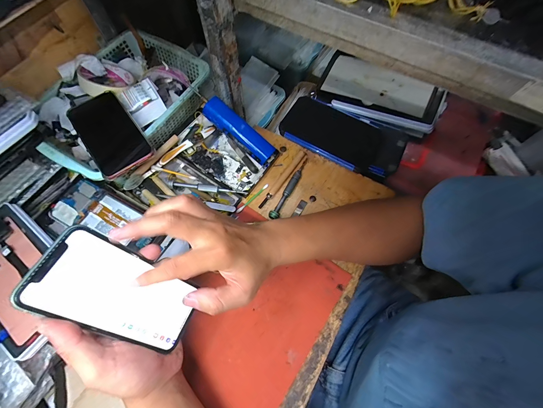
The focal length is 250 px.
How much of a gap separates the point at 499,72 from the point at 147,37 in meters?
0.510

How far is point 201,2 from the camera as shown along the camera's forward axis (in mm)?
278

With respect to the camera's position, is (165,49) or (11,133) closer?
(11,133)

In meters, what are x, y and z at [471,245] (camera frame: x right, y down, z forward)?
(0.202, 0.042, 0.255)

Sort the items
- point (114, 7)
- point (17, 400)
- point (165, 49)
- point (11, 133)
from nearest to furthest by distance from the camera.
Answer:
point (17, 400) < point (11, 133) < point (165, 49) < point (114, 7)

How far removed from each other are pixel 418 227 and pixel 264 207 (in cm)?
22.1

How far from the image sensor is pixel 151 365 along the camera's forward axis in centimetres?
23.7

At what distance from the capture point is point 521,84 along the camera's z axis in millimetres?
215

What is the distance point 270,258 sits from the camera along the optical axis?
0.292 metres

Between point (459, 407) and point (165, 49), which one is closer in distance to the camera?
point (459, 407)

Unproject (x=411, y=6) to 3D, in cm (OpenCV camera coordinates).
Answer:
(13.5, -19.0, 24.2)

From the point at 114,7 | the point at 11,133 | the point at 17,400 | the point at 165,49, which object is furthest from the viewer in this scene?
the point at 114,7

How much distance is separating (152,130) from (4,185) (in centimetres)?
20.9

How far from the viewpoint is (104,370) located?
211mm

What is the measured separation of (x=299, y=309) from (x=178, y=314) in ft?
0.522

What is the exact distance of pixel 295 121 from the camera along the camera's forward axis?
0.597 meters

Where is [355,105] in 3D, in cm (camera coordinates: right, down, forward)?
(15.0, -17.6, 45.0)

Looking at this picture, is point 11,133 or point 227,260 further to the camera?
point 11,133

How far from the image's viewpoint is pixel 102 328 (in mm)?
227

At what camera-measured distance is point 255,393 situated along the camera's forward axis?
0.315 meters

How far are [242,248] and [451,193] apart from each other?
253mm

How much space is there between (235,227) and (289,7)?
24.1cm

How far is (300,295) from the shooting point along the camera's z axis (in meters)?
0.353
